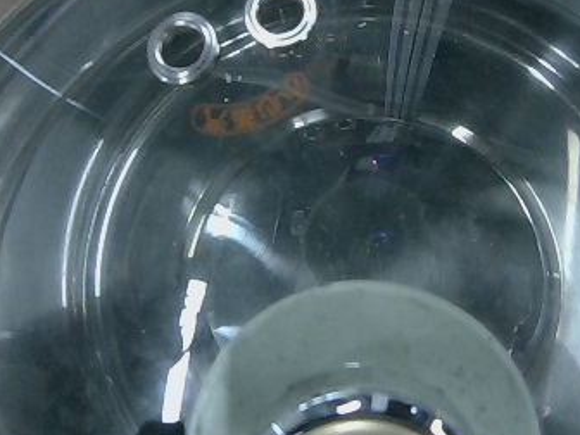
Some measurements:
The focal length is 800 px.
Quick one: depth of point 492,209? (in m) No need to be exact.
0.28
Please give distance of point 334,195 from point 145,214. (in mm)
64
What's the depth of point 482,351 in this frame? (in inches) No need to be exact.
6
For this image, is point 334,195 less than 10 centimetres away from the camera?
No
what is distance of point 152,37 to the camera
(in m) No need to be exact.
0.20
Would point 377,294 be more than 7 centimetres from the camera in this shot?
Yes
